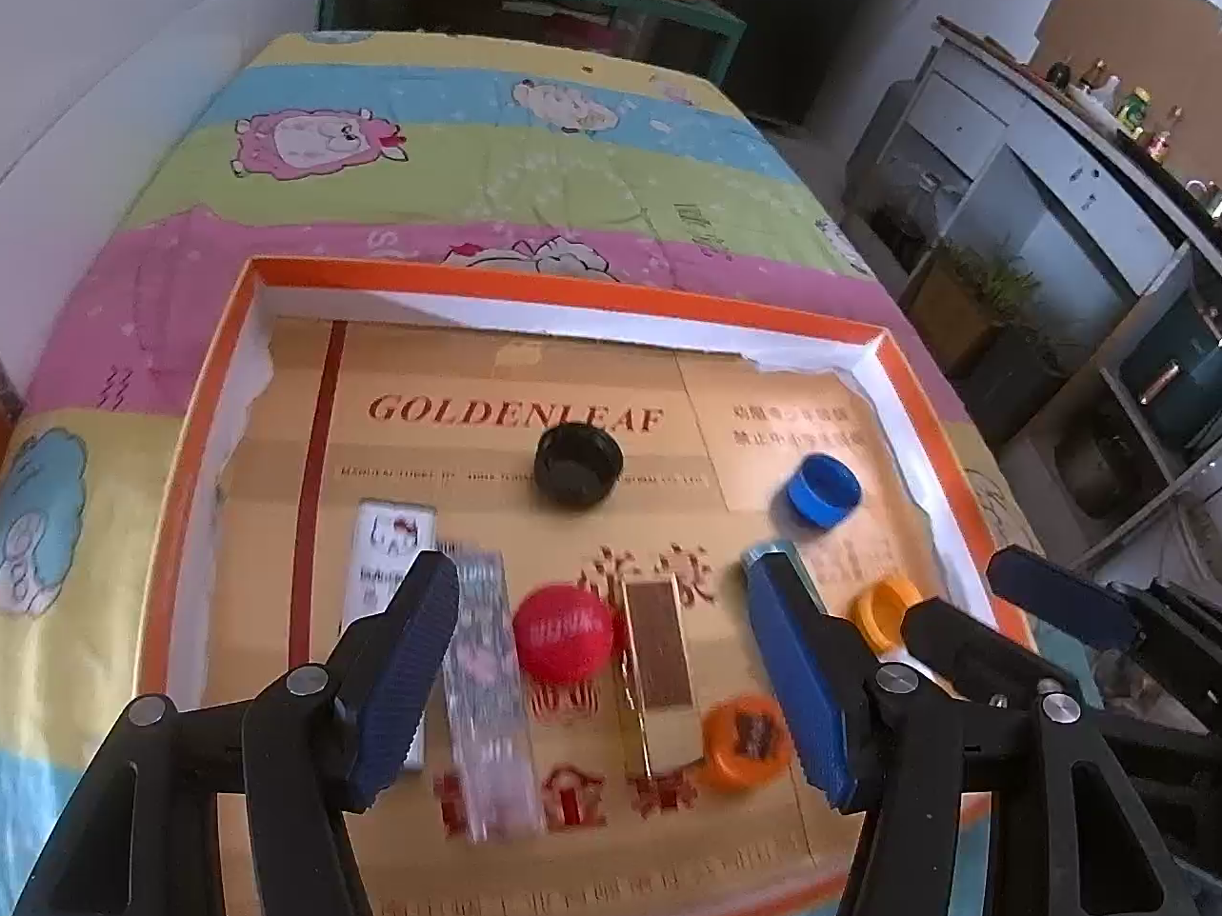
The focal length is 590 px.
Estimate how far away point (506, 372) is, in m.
0.231
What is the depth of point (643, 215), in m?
0.345
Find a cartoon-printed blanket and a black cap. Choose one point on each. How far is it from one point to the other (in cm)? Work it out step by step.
Cartoon-printed blanket: at (388, 146), depth: about 32.4 cm
Black cap: at (578, 464), depth: about 19.8 cm
Offset in the image plane: about 22.4 cm
Depth offset = 32.4 - 19.8 = 12.6 cm
Total distance = sqrt(offset in the image plane^2 + depth offset^2) = sqrt(22.4^2 + 12.6^2) = 25.7 cm
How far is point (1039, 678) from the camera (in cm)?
9.7
